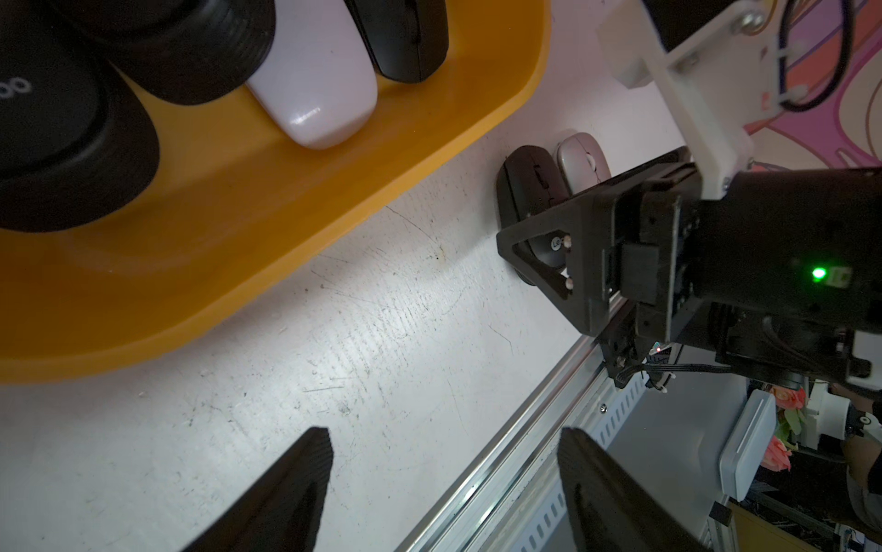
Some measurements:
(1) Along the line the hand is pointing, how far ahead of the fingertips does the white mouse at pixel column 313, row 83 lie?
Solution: 3.6 in
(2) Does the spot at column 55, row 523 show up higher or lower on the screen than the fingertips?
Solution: lower
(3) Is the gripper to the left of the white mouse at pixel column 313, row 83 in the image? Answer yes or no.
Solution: no
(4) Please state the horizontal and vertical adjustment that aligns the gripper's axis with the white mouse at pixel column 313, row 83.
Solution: left 2.2 in, up 3.8 in
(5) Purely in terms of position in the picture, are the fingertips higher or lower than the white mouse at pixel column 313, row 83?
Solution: lower
